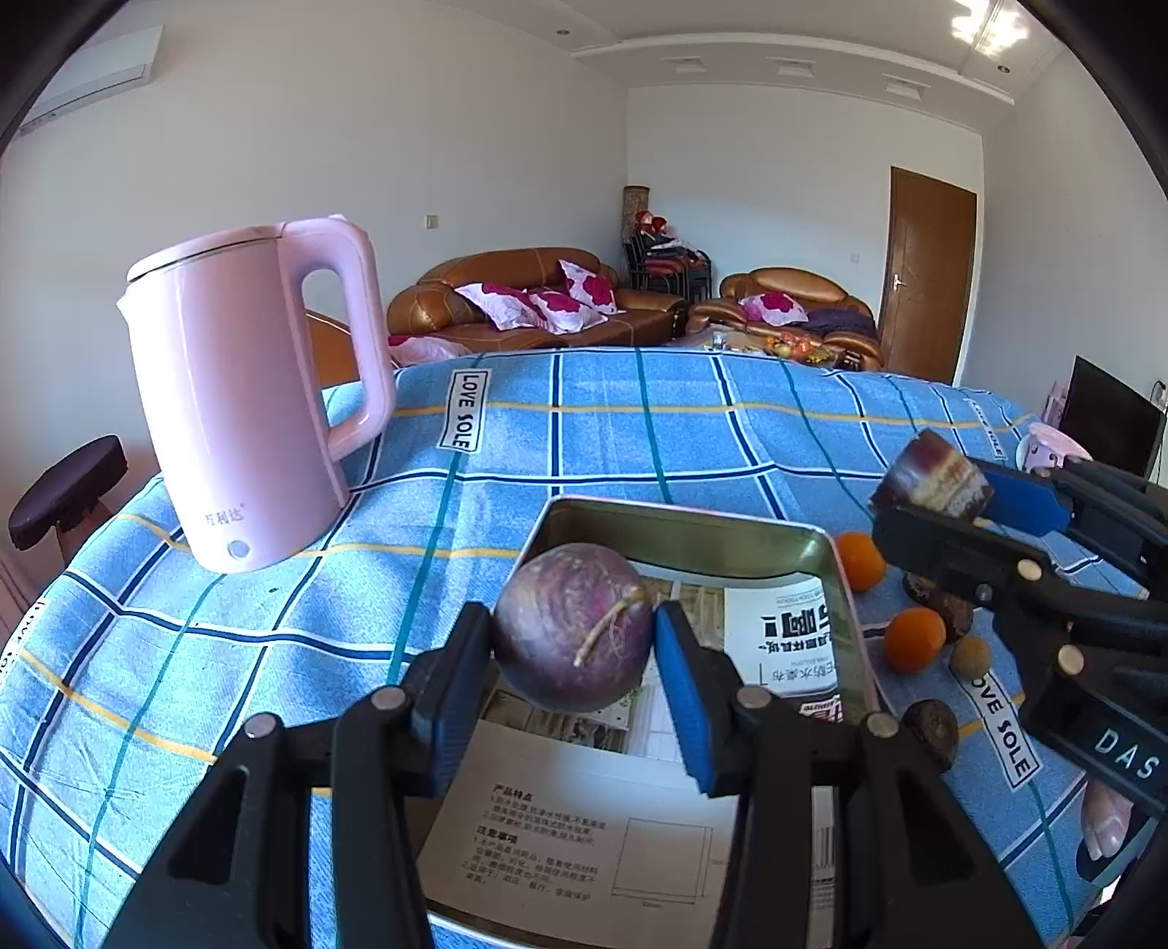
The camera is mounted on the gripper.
Excluding the object nearer the left edge of the view, which one remains, the pink kettle or the round purple fruit at (574, 626)?
A. the pink kettle
B. the round purple fruit
Answer: B.
Which direction, as seen by the camera, would carry the pink kettle away from the round purple fruit at (574, 626) rather than toward it: right or left?
A. left
B. right
Answer: A.
Using a heat-style depth colormap where near is light and far is dark, would the round purple fruit at (574, 626) or the pink kettle be the darker patch? Select the round purple fruit at (574, 626) or the pink kettle.
A. the pink kettle
B. the round purple fruit
Answer: A.
